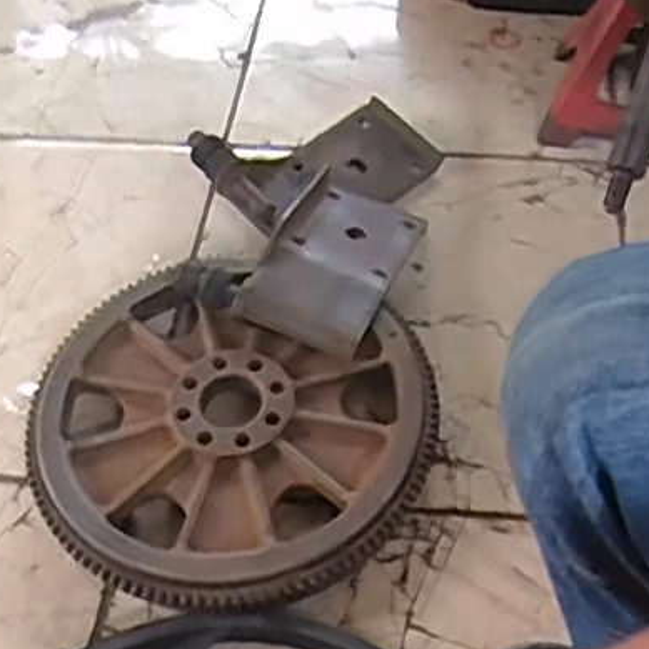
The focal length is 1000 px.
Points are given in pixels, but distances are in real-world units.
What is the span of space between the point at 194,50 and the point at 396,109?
254 millimetres

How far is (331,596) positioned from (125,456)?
0.630 feet

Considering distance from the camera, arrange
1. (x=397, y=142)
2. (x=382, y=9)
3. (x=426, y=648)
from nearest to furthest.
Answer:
(x=426, y=648), (x=397, y=142), (x=382, y=9)

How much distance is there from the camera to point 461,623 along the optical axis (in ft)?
2.38

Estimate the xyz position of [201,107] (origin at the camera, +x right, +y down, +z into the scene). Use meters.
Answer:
(-0.130, -0.229, 1.063)

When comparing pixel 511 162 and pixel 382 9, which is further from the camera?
pixel 382 9

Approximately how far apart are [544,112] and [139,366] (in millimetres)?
508

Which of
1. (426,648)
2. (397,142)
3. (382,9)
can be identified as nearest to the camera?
(426,648)

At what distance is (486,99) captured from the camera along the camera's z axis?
105.6 cm

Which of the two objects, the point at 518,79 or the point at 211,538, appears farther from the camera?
the point at 518,79

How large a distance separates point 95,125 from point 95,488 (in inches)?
17.88

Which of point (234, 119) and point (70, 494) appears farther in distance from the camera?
point (234, 119)

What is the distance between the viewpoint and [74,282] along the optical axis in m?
0.94

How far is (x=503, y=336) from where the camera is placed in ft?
2.89

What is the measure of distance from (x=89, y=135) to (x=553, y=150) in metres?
0.48

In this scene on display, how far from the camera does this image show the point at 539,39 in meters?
1.11

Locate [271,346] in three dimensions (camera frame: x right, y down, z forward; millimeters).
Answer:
(-44, 18, 829)

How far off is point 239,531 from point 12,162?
0.51 m

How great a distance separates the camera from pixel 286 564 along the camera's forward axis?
712 millimetres

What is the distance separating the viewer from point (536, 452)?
1.200ft

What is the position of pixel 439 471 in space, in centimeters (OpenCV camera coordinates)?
(9.2, 11.8, 79.9)

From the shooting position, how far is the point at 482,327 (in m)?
0.89

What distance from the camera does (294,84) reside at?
108.4cm
